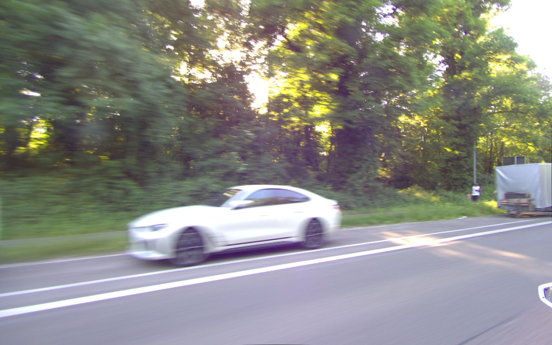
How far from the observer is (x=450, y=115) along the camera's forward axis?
23.8 metres

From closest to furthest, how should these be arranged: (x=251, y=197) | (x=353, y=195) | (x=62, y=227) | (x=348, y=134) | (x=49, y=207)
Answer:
(x=251, y=197) → (x=62, y=227) → (x=49, y=207) → (x=353, y=195) → (x=348, y=134)

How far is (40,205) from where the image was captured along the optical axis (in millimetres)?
9481

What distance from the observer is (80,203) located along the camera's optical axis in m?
10.1

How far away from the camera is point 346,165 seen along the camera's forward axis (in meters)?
18.1

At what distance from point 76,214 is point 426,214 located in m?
13.9

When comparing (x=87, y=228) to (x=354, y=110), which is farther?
(x=354, y=110)

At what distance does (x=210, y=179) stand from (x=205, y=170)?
1398 mm

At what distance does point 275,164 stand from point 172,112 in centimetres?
574

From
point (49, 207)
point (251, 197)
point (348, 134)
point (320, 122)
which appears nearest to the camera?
point (251, 197)

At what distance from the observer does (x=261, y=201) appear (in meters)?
6.21

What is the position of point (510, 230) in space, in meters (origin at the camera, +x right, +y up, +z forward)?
(7.05, -1.63, 8.58)

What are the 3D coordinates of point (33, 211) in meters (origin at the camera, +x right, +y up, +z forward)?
(-7.97, -1.14, 9.23)

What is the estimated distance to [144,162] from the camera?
12223 millimetres

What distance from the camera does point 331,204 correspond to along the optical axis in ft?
23.5

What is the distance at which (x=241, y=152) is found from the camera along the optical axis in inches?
639

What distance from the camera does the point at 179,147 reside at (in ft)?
50.5

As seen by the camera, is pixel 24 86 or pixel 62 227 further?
pixel 24 86

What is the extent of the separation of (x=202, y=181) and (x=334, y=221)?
21.9 feet

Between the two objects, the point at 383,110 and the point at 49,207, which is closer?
the point at 49,207

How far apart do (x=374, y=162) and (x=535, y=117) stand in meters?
13.4

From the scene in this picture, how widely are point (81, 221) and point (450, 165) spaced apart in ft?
84.2

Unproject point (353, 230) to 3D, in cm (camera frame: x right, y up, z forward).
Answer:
(237, -168, 888)
